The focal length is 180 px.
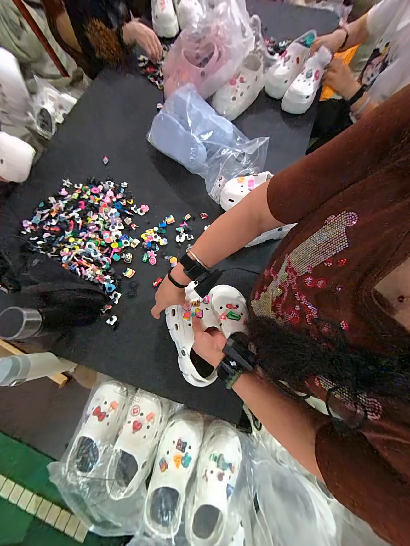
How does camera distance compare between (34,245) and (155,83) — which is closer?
(34,245)

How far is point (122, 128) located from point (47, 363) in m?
1.075

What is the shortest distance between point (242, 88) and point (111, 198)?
672 millimetres

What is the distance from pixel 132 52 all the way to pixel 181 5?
34.1cm

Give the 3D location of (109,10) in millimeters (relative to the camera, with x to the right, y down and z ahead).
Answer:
(-453, -1240, 845)

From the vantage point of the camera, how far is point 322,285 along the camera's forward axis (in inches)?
8.55

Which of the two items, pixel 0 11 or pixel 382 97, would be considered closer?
pixel 382 97

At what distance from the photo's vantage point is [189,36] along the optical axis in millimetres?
612

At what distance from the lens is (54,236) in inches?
23.26

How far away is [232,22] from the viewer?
565 millimetres

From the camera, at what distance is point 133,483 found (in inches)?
17.98

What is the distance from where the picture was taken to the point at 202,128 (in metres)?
0.594

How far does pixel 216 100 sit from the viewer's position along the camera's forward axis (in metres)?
0.716

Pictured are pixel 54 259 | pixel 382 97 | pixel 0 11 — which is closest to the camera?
pixel 54 259

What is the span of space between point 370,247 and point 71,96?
1.285m

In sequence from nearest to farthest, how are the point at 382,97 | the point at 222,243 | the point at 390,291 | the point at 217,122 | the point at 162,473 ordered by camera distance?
the point at 390,291
the point at 222,243
the point at 162,473
the point at 217,122
the point at 382,97

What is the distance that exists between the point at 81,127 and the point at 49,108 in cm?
12.7

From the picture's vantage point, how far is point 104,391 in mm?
515

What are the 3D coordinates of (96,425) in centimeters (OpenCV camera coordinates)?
(-28.0, 39.2, 46.1)

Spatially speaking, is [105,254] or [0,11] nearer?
[105,254]

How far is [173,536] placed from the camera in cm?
38.9

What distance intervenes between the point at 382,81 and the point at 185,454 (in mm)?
1452

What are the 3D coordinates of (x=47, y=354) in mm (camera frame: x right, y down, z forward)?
(-439, 228, 499)
